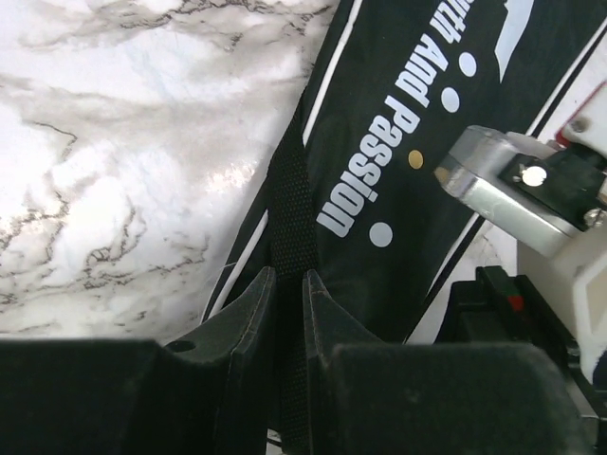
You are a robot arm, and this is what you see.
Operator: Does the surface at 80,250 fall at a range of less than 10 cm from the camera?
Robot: No
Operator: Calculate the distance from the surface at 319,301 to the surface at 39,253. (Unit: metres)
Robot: 0.109 m
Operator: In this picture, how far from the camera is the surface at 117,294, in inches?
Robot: 5.8 in
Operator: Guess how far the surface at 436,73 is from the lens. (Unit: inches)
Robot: 6.8 in
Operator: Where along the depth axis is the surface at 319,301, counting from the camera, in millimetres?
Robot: 107 mm
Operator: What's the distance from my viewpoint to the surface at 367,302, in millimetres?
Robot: 172 mm
